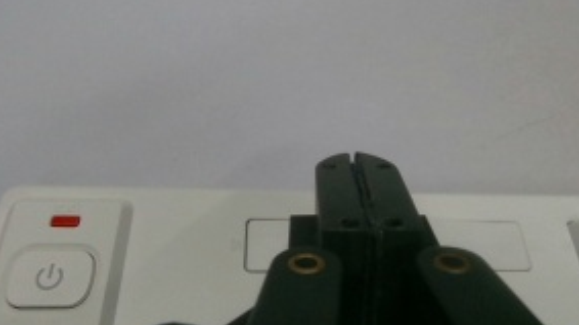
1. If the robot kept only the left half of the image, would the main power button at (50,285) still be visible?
yes
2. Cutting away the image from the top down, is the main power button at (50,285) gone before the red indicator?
no
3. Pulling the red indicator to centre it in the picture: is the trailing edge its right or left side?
left
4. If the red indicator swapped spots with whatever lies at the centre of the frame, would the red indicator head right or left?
right
